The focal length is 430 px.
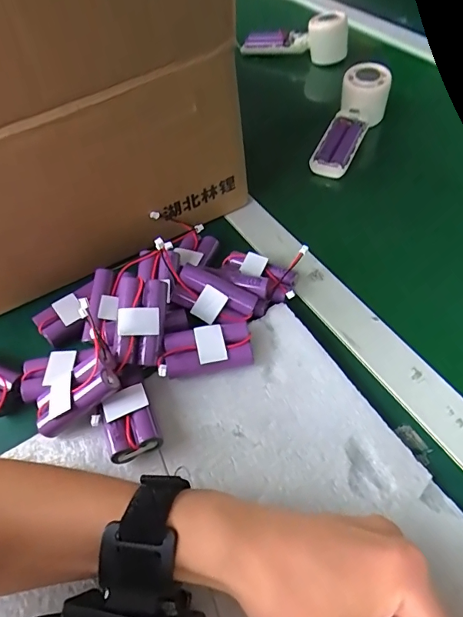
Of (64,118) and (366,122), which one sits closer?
(64,118)

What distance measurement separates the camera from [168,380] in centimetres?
32.8

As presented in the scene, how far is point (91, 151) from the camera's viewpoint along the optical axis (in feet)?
1.068

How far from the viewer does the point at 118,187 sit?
0.374 m

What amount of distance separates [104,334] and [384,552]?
0.242 m

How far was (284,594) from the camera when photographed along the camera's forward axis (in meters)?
0.187

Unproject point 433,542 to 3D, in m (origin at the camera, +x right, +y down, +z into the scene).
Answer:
(0.120, 0.139, 0.255)

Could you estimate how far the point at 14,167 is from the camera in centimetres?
29.9

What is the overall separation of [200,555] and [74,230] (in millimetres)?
292

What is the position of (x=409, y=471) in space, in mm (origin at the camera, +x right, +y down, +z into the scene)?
(115, 106, 279)

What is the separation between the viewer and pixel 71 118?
0.287m

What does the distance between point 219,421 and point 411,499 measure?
0.133 metres

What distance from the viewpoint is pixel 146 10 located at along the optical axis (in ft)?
0.946

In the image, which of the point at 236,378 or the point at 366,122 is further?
the point at 366,122

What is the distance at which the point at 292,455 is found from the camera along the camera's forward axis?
0.956 ft

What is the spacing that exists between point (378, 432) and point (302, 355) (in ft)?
0.249

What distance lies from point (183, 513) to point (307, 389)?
0.455ft

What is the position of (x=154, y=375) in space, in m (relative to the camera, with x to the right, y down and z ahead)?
(-0.060, 0.052, 0.334)

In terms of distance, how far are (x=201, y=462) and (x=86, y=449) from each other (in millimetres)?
82

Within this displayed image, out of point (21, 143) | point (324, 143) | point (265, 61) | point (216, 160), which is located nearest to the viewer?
point (21, 143)

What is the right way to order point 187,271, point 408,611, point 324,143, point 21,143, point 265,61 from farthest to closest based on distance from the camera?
point 265,61 > point 324,143 > point 187,271 > point 21,143 > point 408,611

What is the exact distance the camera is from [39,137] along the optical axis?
286 millimetres

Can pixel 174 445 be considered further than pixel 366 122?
No
